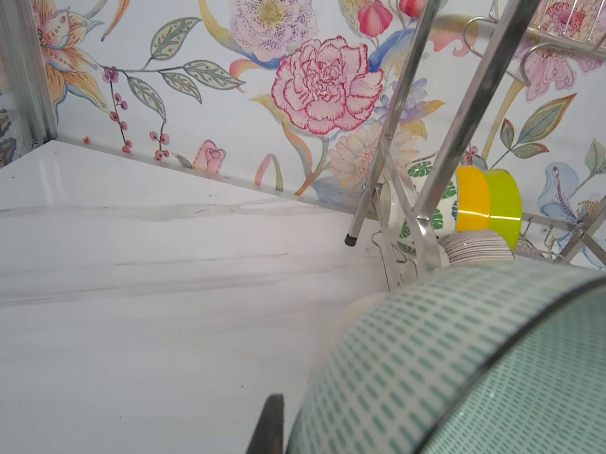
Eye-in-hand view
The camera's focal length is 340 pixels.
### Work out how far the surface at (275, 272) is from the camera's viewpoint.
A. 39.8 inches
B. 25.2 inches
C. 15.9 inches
C.

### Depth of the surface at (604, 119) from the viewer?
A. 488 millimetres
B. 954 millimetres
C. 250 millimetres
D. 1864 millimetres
A.

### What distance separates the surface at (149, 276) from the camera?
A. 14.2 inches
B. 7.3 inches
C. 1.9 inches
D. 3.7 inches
A.

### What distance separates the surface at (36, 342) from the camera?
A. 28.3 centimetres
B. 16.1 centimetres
A.

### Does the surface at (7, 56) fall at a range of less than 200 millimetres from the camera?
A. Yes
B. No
B.

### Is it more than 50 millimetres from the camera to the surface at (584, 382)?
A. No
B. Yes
B.

